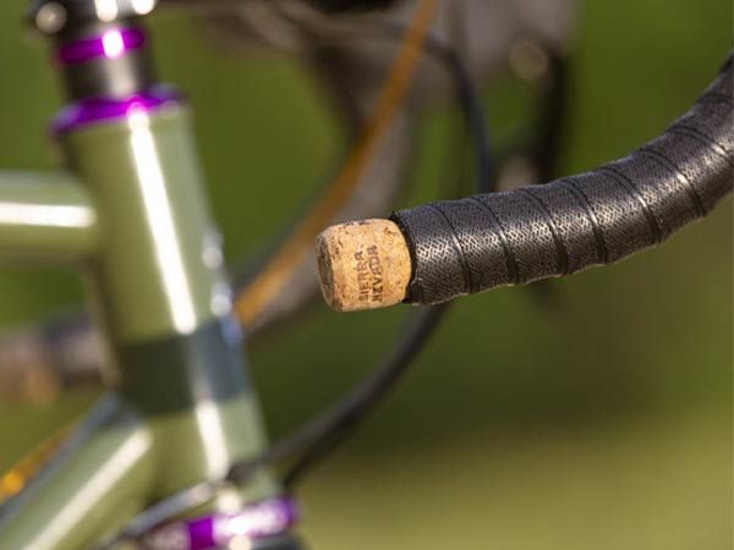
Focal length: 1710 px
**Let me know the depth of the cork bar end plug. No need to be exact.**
50 cm

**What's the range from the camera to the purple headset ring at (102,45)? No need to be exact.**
72 cm

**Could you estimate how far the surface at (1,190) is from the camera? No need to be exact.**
70 cm

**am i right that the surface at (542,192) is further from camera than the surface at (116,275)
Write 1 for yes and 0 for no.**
0

